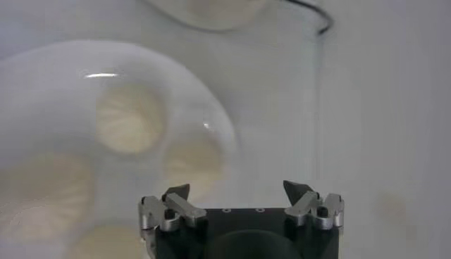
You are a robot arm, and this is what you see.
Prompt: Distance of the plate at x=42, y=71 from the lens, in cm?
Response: Roughly 22.8 cm.

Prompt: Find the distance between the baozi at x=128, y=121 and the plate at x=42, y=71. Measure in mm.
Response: I get 95 mm.

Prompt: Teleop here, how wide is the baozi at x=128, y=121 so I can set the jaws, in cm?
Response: That'd be about 7.9 cm.

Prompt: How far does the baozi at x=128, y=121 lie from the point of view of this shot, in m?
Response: Roughly 0.281 m.

